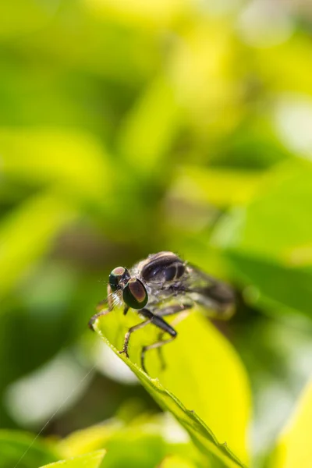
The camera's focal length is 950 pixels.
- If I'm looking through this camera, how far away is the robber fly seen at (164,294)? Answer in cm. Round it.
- 10 centimeters
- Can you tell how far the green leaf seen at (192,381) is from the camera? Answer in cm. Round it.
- 8 centimeters
